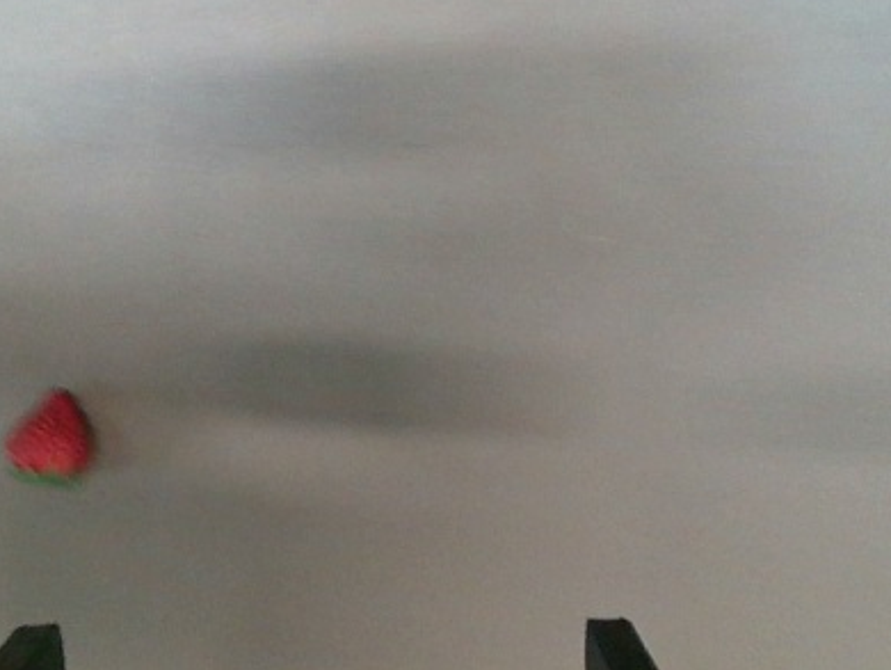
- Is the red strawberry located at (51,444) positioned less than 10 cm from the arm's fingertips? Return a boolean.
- false
